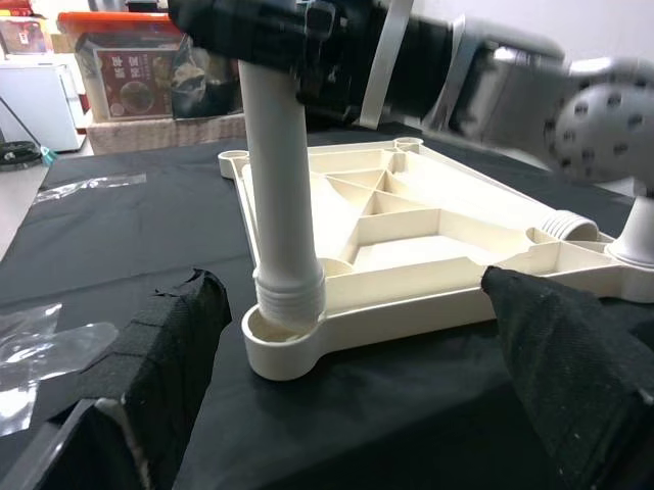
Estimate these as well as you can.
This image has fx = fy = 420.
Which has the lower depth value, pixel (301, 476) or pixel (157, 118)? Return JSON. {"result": "pixel (301, 476)"}
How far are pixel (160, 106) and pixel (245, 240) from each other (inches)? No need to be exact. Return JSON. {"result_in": 38}
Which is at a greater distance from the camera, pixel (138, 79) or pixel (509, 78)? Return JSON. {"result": "pixel (138, 79)"}
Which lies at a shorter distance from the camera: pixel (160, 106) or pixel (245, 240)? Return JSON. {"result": "pixel (245, 240)"}
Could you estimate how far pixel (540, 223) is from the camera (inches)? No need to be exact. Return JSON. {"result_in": 18}
